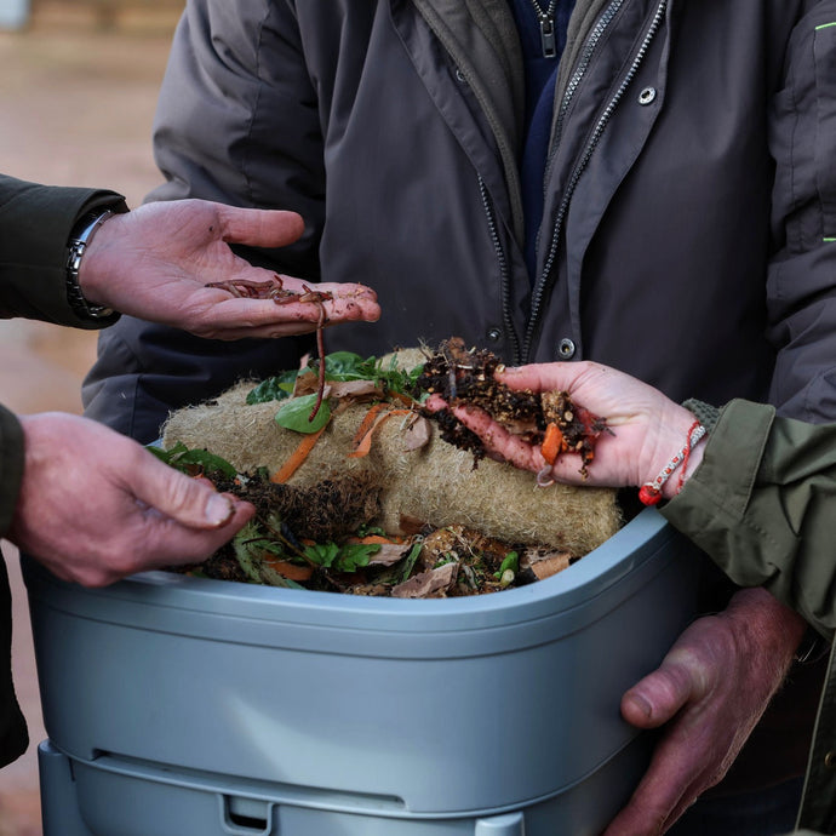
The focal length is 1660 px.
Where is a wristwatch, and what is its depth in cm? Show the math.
Location: (75, 263)
Edges: (81, 318), (85, 215)
Size in pixels = √((85 − 81)² + (318 − 215)²) = 103 px
True size ≈ 7.2 cm
Depth = focal length × true size ÷ size in pixels = 1660 × 7.2 ÷ 103 = 116.0 cm
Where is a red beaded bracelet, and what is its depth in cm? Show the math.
Location: (679, 459)
Edges: (645, 504), (703, 427)
Size in pixels = √((703 − 645)² + (504 − 427)²) = 96 px
True size ≈ 5.9 cm
Depth = focal length × true size ÷ size in pixels = 1660 × 5.9 ÷ 96 = 102.0 cm
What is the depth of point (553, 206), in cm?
122.0
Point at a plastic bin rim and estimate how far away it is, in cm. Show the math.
Location: (391, 611)
Edges: (33, 591), (658, 557)
Size in pixels = √((658 − 33)² + (591 − 557)²) = 626 px
True size ≈ 34.4 cm
Depth = focal length × true size ÷ size in pixels = 1660 × 34.4 ÷ 626 = 91.2 cm
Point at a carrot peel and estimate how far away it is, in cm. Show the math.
Location: (297, 458)
Edges: (275, 482), (326, 424)
Size in pixels = √((326 − 275)² + (482 − 424)²) = 77 px
True size ≈ 5.1 cm
Depth = focal length × true size ÷ size in pixels = 1660 × 5.1 ÷ 77 = 109.9 cm
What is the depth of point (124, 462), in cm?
90.6
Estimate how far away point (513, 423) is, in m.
1.022
